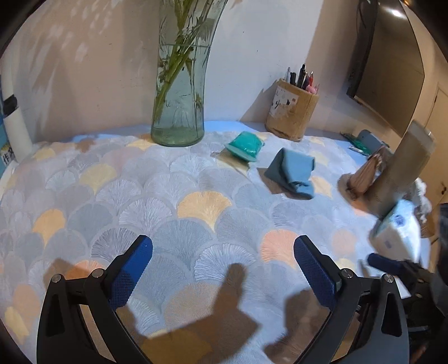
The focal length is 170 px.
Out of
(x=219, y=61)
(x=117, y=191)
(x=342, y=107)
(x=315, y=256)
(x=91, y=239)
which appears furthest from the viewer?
(x=342, y=107)

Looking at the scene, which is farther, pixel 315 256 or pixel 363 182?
pixel 363 182

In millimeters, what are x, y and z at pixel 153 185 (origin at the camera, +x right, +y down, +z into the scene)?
(-81, -1, 190)

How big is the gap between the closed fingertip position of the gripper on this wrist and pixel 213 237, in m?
0.04

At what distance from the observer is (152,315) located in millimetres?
98

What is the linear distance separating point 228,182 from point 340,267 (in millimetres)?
180

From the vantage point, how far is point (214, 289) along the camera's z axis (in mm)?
125

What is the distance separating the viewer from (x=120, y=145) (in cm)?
23.3

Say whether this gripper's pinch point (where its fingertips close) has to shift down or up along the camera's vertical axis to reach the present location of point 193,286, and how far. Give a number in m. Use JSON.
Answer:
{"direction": "down", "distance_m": 0.047}

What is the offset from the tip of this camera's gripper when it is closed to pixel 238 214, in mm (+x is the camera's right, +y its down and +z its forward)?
(17, -5, 54)

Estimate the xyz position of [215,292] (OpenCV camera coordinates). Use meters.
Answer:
(-0.005, 0.088, 0.123)

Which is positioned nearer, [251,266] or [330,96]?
[251,266]

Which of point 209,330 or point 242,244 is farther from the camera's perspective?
point 242,244

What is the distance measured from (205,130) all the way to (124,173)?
0.565 feet

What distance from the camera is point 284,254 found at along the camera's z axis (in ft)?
0.52

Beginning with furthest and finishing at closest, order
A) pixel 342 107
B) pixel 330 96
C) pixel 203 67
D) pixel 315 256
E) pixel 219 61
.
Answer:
pixel 342 107 → pixel 330 96 → pixel 219 61 → pixel 203 67 → pixel 315 256

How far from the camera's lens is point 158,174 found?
0.20m

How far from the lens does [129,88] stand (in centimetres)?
24.0

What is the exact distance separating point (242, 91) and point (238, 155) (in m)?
0.18

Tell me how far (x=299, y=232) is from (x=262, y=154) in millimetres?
143

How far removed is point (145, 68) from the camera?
22.4 cm

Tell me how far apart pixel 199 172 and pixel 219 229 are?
84mm

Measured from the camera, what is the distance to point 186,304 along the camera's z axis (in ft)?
0.37

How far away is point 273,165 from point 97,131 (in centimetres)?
32.8

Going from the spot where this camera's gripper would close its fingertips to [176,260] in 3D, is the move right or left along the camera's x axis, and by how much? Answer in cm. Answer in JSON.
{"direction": "left", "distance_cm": 4.0}

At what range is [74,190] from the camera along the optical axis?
0.16 meters

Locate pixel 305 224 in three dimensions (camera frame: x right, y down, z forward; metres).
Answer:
(0.104, 0.047, 0.191)
